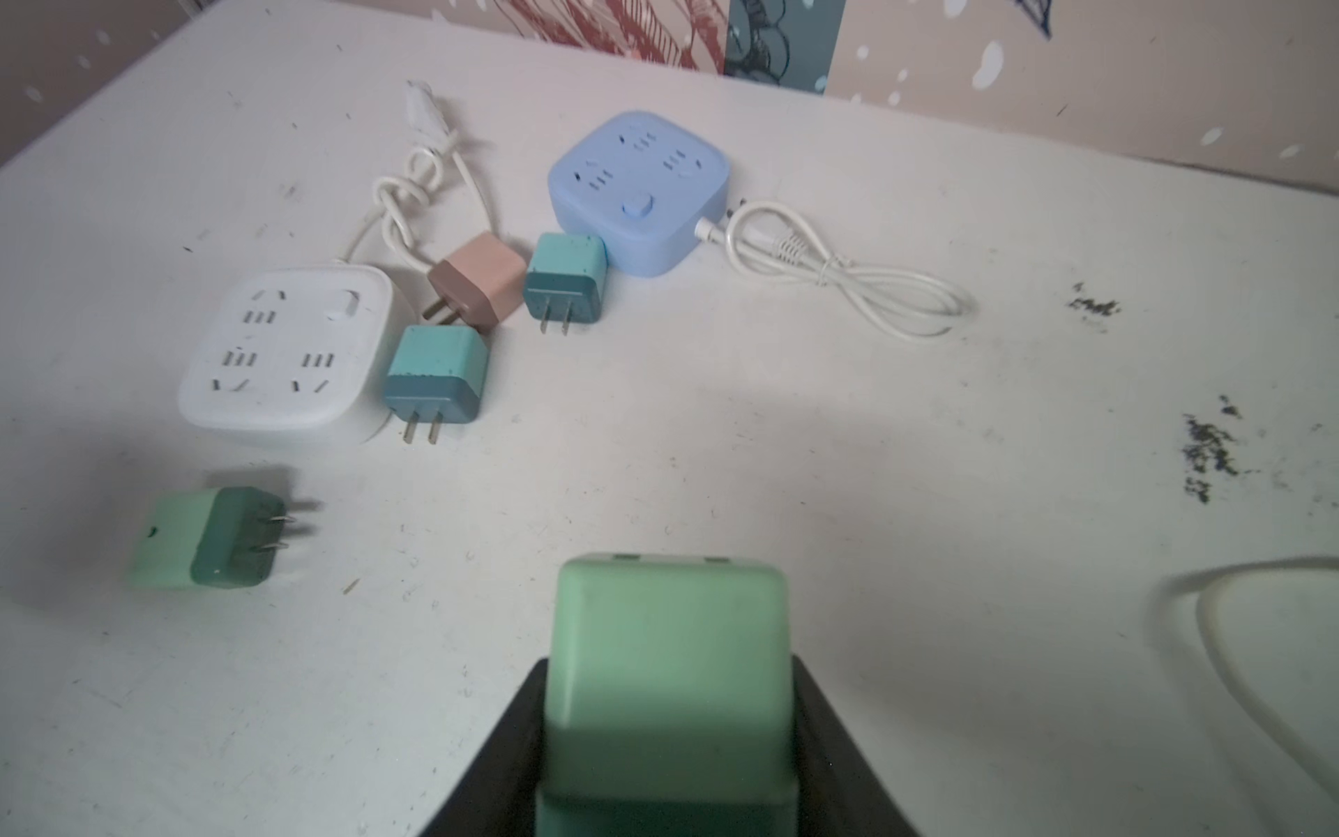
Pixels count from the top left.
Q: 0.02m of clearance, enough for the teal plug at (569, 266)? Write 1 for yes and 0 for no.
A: 0
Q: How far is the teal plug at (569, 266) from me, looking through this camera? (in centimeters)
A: The distance between the lens and the teal plug at (569, 266) is 26.9cm.
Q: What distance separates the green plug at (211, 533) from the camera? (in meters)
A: Seen from the camera, the green plug at (211, 533) lies at a depth of 0.210m.
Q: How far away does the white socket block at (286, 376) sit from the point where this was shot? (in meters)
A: The z-distance from the camera to the white socket block at (286, 376) is 0.239m.
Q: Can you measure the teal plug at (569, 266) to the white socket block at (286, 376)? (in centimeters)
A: The teal plug at (569, 266) and the white socket block at (286, 376) are 15.4cm apart.
